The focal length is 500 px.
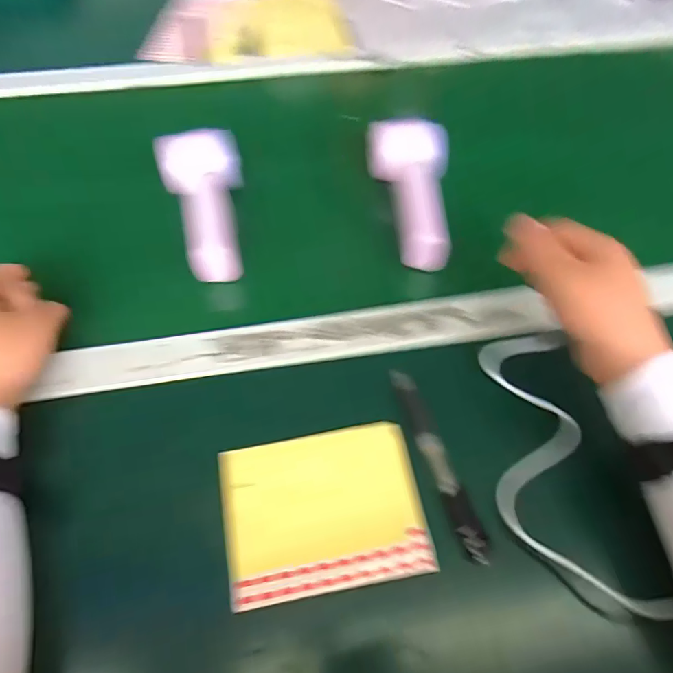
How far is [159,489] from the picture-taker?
0.413m

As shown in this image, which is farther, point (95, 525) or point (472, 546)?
point (95, 525)

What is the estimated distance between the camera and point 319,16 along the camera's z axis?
0.711 meters

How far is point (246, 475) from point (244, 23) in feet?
2.172

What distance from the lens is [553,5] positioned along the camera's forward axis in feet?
2.399

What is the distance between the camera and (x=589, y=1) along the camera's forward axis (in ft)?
2.386

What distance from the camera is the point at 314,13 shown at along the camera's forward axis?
71.5cm

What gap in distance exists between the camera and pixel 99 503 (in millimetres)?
376

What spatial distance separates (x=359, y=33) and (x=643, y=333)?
2.018 ft

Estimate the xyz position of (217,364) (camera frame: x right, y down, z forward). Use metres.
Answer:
(-0.094, 0.023, 0.395)

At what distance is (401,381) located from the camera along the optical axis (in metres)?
0.376

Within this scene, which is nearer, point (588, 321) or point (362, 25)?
point (588, 321)

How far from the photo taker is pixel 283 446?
349 millimetres

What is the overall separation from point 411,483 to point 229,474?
12.4 cm

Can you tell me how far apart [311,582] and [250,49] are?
0.674 meters

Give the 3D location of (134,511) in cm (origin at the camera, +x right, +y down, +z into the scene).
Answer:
(-15.9, 13.8, 39.4)

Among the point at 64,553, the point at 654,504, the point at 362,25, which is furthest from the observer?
the point at 362,25

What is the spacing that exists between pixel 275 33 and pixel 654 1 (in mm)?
604

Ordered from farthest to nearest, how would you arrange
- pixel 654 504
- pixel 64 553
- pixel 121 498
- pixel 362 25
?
pixel 362 25 > pixel 121 498 > pixel 64 553 > pixel 654 504

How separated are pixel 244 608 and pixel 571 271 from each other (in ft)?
0.935

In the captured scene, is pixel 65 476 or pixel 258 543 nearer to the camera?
pixel 258 543

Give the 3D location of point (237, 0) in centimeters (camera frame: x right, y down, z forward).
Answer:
(-14.7, -49.8, 74.0)

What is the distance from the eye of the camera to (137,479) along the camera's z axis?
15.83 inches
